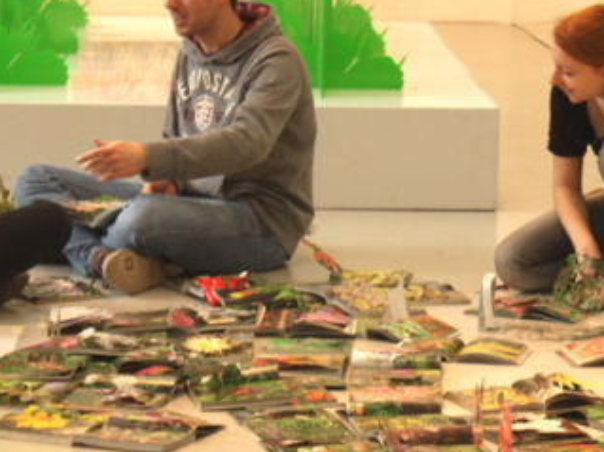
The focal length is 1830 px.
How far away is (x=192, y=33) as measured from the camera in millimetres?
5741

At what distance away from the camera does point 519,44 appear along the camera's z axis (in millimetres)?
14446

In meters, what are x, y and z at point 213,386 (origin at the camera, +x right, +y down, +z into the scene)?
(-0.21, 0.39, 4.42)

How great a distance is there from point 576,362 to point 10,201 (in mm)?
2146

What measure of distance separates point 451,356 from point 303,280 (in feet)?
3.38

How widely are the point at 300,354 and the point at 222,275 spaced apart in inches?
41.2

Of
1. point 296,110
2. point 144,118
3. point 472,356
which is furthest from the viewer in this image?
point 144,118

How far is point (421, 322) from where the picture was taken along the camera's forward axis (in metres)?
5.08

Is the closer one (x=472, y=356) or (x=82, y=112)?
(x=472, y=356)

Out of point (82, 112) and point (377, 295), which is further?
point (82, 112)

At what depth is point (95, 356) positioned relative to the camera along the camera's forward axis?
4.69 metres

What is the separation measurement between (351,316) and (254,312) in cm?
29

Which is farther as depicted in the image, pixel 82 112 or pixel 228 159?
pixel 82 112

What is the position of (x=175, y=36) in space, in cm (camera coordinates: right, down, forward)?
(-61, -92, 897)

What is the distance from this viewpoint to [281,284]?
5.62m

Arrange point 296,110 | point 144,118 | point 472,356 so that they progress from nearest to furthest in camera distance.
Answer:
point 472,356
point 296,110
point 144,118

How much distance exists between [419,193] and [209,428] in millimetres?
3191

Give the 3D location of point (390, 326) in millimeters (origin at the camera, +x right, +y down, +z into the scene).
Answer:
(243, 274, 4985)

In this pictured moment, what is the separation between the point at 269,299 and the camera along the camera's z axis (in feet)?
17.7

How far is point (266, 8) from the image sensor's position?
229 inches

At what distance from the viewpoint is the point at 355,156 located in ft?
23.7

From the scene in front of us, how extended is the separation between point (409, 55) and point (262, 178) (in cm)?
303

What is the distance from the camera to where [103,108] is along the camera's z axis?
7.18 meters
